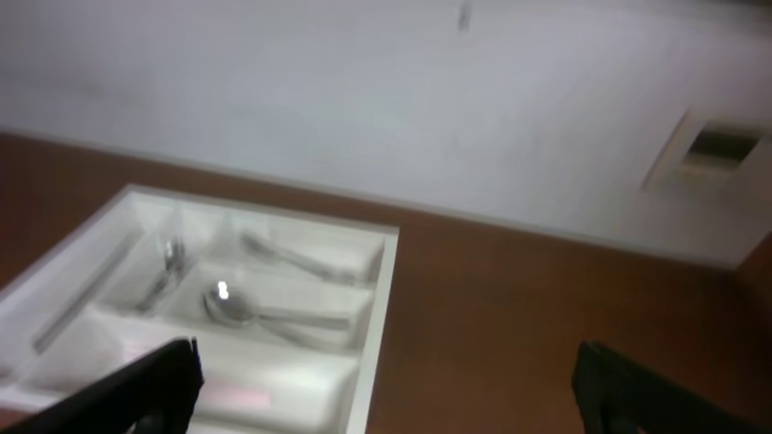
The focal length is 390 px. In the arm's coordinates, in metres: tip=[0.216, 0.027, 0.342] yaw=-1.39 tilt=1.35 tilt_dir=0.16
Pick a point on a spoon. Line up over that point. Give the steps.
Spoon: at (232, 311)
Where the gripper would land: below the image
Gap right in the image ≈ -0.157 m
Gap up in the image ≈ 0.260 m
Image right, in the arm's axes = (cos(yaw), sin(yaw)) = (cos(-1.39), sin(-1.39)) = (0.180, -0.984)
Image up, in the arm's axes = (-sin(yaw), cos(yaw)) = (0.984, 0.180)
Move = gap right · image right + gap up · image up = -0.157 · (0.180, -0.984) + 0.260 · (0.984, 0.180) = (0.228, 0.201) m
Goal = tip + move = (0.216, 0.027) + (0.228, 0.201) = (0.444, 0.228) m
Distance to move = √(0.228² + 0.201²) = 0.304 m
Lined up before moving (within 0.02 m)? 0.304 ≥ 0.02, so no
